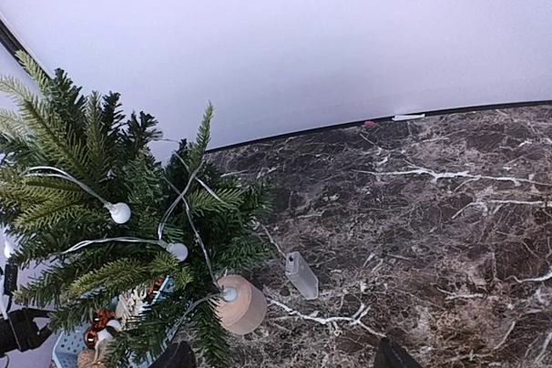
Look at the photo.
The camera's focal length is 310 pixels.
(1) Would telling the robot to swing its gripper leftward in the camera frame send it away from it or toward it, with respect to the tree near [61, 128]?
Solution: Toward it
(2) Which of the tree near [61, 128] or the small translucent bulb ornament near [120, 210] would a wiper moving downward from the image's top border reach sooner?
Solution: The tree
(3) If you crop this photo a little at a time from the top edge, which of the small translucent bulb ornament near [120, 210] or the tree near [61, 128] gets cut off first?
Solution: The tree
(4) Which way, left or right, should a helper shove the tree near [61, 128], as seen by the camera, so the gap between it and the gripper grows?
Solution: Left
